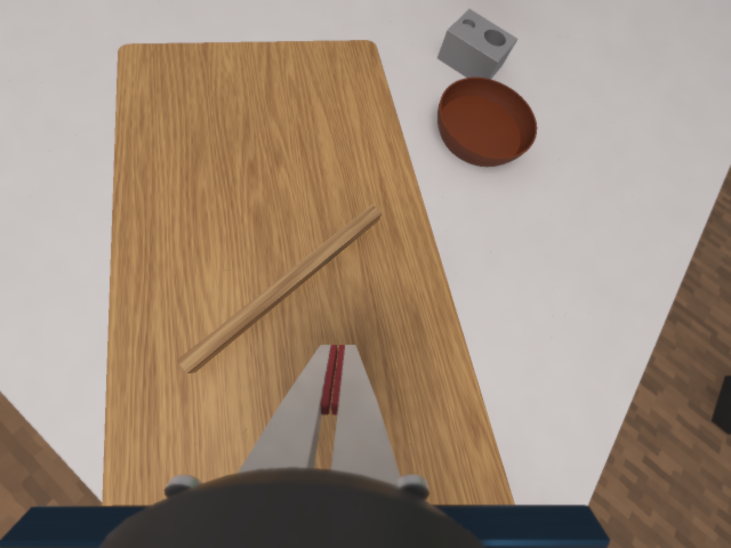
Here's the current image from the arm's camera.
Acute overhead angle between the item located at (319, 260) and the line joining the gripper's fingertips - 44 degrees
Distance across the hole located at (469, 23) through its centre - 14 millimeters
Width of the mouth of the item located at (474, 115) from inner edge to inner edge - 92 millimeters
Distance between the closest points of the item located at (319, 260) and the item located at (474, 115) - 98 millimeters
